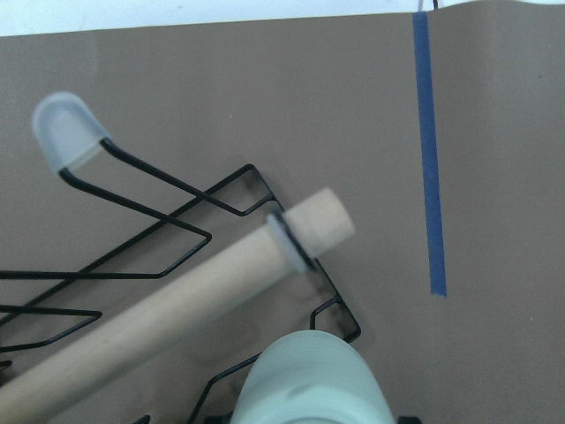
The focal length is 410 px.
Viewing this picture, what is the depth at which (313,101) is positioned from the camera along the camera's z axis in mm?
281

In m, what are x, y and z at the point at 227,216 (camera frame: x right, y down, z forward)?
(-0.037, 0.002, 0.276)

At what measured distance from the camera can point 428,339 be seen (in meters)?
0.264

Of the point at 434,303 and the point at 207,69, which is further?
the point at 207,69

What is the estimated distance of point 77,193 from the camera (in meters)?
0.283

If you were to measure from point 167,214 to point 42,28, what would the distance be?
17.4 centimetres

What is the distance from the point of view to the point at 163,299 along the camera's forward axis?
105 mm

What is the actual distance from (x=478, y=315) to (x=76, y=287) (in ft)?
0.871

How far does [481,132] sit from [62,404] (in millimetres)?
273

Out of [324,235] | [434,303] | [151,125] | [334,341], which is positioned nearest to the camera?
[324,235]

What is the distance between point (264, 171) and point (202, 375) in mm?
140

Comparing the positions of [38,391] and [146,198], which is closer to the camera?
[38,391]

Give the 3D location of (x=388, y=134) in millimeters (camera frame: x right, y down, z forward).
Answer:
(71, -54, 276)

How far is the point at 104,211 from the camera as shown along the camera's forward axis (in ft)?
0.922

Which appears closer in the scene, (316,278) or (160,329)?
(160,329)

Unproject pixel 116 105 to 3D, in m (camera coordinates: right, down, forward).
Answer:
(-0.117, -0.076, 0.288)

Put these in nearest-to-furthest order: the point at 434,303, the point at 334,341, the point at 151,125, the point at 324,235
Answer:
the point at 324,235, the point at 334,341, the point at 434,303, the point at 151,125

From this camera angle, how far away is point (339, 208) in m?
0.103

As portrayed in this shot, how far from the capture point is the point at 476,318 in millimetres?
263

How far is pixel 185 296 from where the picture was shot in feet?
0.341

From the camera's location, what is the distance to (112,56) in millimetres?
291

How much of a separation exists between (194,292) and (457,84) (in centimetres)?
24.6

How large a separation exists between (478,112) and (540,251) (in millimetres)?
99
